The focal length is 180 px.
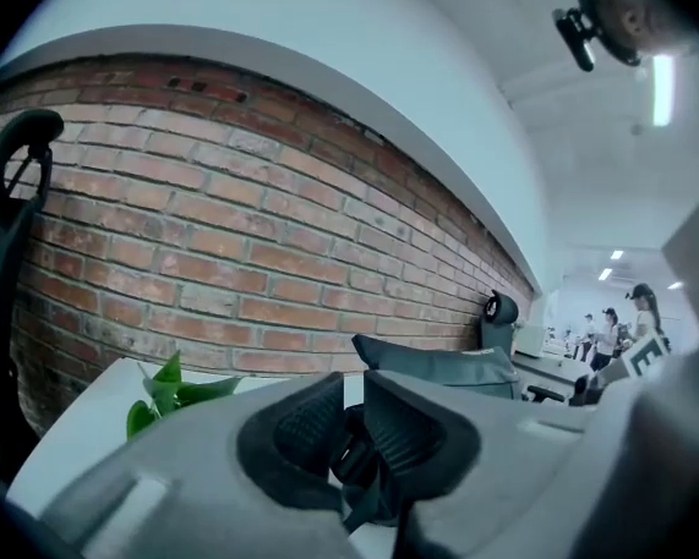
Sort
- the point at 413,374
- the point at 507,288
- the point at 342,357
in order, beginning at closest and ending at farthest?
the point at 413,374 → the point at 342,357 → the point at 507,288

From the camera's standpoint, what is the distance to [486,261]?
2.811 ft

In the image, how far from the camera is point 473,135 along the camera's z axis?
0.466 metres

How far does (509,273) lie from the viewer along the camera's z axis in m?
1.094

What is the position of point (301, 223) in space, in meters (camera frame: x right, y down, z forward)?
(-0.106, -0.126, 0.397)

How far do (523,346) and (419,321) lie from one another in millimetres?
1262

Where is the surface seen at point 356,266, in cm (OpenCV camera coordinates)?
(1.9, -3.5, 47.2)

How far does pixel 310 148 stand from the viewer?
0.386 m

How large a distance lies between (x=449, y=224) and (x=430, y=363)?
0.635m

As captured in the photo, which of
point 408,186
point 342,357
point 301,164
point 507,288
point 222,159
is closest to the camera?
point 222,159

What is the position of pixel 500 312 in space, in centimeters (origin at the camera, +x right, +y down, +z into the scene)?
(70.9, 15.4, 71.4)

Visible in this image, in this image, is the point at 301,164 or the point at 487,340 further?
the point at 487,340

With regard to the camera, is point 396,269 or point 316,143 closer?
point 316,143

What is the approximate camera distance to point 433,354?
0.719 feet

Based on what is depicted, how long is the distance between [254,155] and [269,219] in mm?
148

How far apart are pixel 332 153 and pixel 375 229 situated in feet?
0.743

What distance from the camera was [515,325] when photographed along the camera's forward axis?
1024 mm

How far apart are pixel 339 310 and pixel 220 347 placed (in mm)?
284

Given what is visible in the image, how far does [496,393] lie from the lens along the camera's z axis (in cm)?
19.5

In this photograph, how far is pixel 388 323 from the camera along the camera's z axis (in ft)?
1.781

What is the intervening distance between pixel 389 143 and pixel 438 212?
297mm

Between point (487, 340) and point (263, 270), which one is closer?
point (263, 270)

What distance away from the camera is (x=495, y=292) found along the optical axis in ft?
2.548
